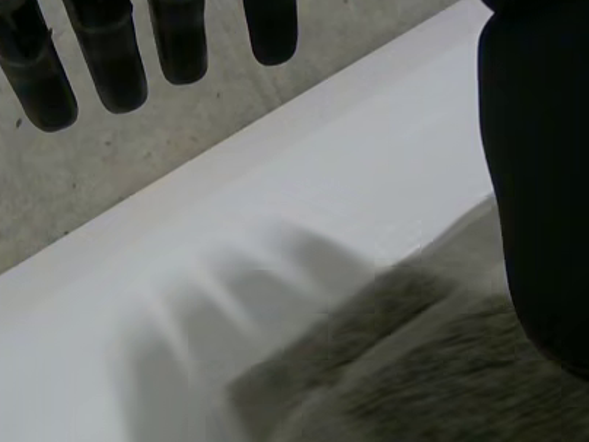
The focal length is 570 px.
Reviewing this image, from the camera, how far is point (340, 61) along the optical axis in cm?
57.7

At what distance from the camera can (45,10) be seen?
46.3 cm

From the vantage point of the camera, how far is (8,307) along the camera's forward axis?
397 mm

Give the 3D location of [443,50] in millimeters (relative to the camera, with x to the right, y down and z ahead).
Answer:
(117, -134, 458)

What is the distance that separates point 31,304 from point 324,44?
36.2 centimetres

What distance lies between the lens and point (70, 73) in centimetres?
48.0

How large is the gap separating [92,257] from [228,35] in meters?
0.244

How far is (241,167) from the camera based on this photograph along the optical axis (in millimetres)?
438

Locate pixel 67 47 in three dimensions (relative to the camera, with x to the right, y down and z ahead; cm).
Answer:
(-18.7, -14.3, 47.3)

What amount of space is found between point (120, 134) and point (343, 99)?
0.648ft

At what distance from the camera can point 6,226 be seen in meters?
0.478

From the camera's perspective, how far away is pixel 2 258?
0.479 meters

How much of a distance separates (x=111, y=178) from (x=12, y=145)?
0.275 ft

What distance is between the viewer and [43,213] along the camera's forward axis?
48.8 centimetres

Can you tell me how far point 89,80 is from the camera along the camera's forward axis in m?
0.485

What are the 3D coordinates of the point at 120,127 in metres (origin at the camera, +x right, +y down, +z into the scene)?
(-0.153, -0.082, 0.504)
